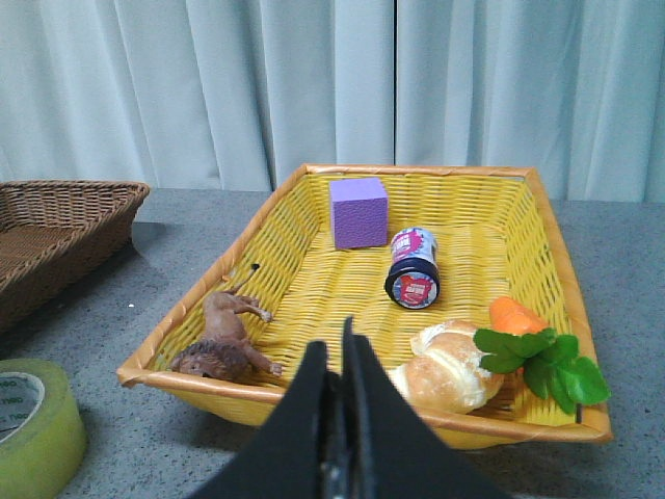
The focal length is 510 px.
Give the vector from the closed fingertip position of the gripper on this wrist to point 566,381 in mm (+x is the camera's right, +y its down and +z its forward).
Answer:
(134, 50, 180)

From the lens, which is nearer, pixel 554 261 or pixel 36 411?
pixel 36 411

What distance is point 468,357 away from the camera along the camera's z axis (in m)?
0.332

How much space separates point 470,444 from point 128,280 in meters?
0.413

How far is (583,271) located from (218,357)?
39.2 centimetres

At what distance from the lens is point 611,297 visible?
0.491 meters

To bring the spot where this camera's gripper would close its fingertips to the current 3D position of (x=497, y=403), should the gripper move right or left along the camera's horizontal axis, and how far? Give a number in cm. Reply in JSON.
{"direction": "right", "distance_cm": 11.2}

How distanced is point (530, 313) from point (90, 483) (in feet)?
1.066

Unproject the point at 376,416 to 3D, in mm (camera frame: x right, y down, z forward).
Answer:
(7, 28, 80)

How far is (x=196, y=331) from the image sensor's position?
39.2 cm

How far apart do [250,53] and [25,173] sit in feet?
1.558

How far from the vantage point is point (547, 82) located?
0.661 m

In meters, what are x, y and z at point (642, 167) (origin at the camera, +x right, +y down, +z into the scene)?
(0.409, -0.091, 0.674)

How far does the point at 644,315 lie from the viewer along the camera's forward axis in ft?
1.517

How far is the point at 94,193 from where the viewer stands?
66.5 cm

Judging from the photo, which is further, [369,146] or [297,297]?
[369,146]

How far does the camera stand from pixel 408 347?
0.427 metres

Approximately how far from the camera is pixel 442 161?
2.435 ft

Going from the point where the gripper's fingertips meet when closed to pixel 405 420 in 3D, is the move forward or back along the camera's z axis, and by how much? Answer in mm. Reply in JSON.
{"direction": "back", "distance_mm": 38}

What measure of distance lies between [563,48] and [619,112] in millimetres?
108

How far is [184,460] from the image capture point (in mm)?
344

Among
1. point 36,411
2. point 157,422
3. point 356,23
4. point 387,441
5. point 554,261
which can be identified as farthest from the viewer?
point 356,23

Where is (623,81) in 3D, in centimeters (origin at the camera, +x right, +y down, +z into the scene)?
(35.9, -19.0, 62.9)

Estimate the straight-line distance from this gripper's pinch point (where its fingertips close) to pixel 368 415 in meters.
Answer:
0.037

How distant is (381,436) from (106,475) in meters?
0.330

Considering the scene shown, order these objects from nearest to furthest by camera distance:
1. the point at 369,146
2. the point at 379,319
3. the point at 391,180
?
the point at 379,319
the point at 391,180
the point at 369,146

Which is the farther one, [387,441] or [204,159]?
[204,159]
